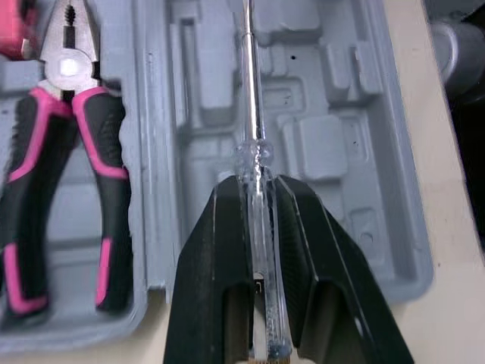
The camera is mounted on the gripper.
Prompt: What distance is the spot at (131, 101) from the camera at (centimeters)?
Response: 13.8

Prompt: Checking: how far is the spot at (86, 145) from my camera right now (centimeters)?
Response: 13.0

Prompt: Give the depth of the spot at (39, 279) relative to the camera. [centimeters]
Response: 12.4

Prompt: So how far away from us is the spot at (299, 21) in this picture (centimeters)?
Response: 15.3

